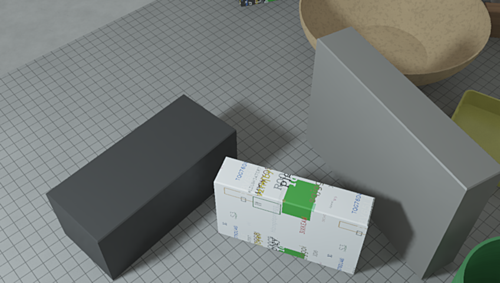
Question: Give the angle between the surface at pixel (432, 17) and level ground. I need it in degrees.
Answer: about 40 degrees

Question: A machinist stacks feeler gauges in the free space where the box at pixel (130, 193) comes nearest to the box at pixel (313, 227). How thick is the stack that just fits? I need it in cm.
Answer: about 1.9 cm

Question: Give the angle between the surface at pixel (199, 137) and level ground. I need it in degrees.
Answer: about 0 degrees

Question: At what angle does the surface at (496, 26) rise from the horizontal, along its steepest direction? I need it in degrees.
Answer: about 90 degrees

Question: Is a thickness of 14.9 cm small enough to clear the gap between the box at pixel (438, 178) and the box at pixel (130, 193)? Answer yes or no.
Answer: no

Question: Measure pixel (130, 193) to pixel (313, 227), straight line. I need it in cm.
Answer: about 12.6 cm

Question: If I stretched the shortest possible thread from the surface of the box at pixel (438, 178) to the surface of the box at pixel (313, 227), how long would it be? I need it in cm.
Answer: about 2.2 cm

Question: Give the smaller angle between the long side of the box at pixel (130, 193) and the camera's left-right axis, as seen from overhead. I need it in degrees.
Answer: about 48 degrees

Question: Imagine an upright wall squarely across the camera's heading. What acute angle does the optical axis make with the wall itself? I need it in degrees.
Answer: about 40 degrees

